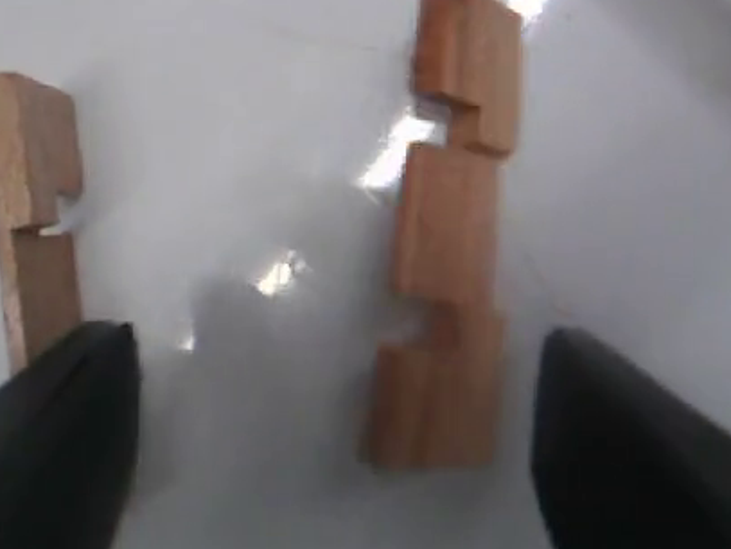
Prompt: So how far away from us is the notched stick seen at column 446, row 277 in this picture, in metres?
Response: 0.144 metres.

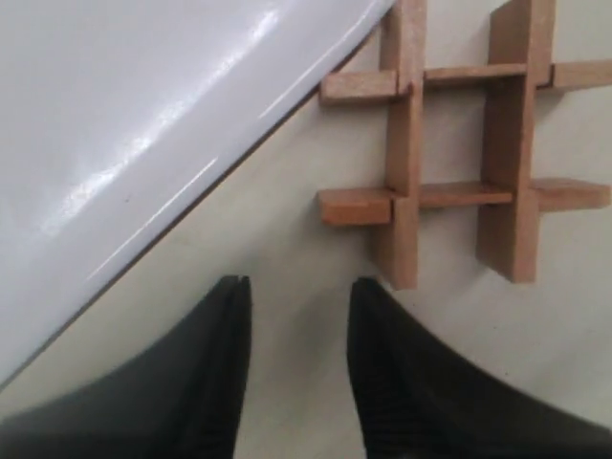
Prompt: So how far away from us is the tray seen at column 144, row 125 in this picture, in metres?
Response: 0.138 metres.

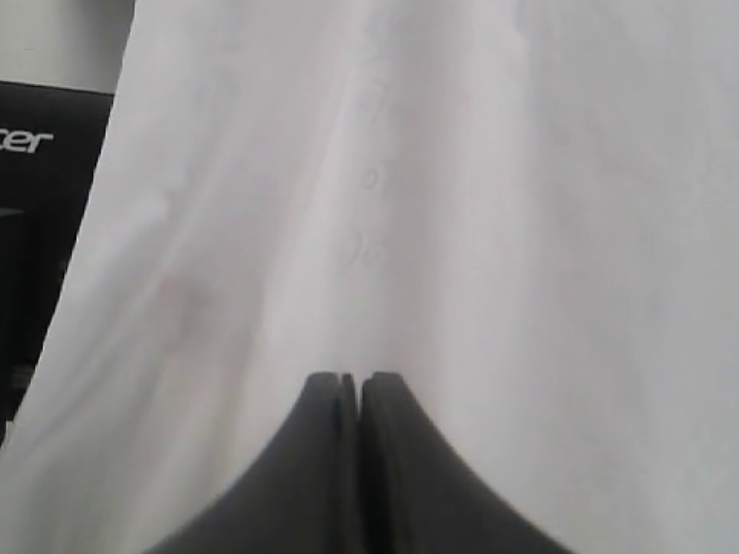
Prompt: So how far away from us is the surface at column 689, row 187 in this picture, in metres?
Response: 0.729 metres.

